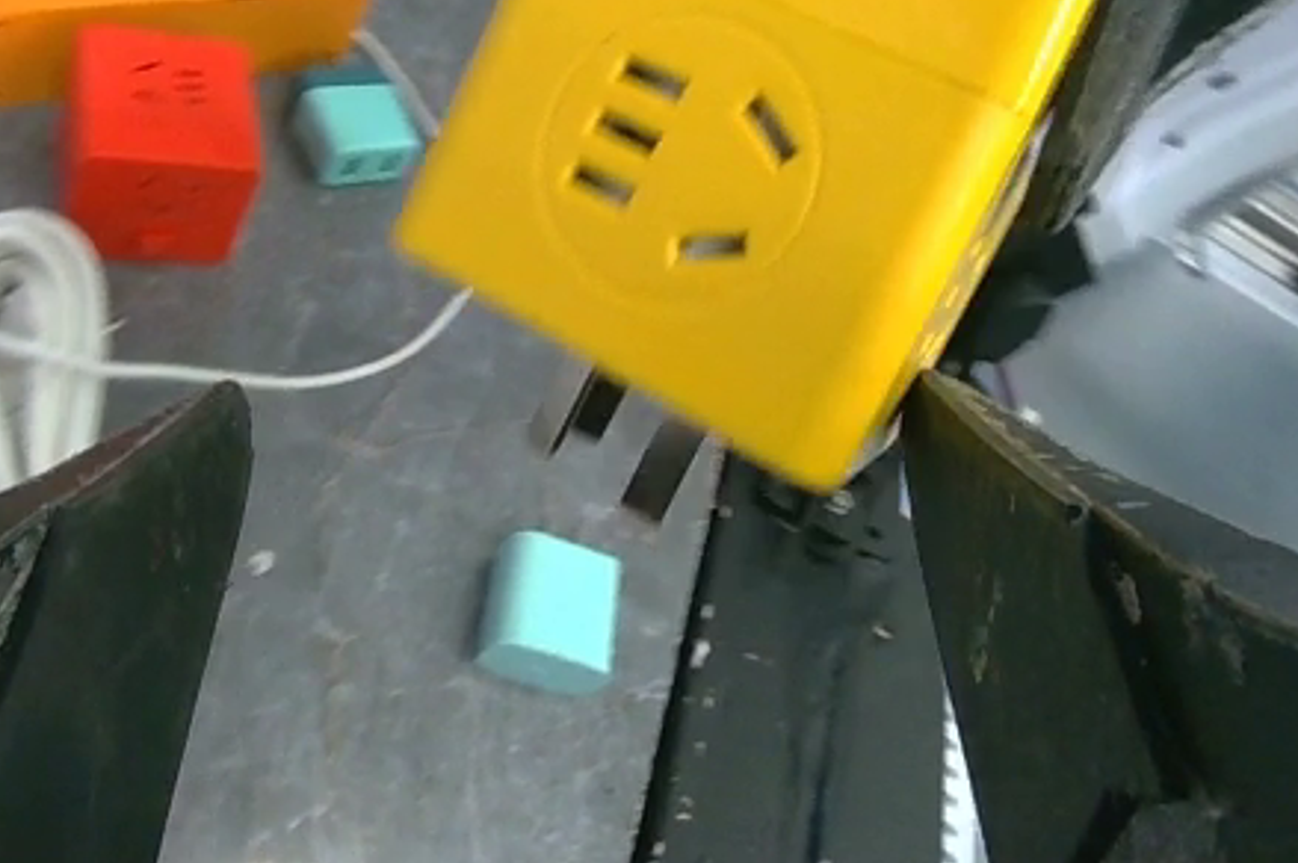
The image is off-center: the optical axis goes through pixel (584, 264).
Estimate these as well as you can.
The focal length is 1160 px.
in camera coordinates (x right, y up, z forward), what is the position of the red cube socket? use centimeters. (-14.1, 5.2, 38.8)
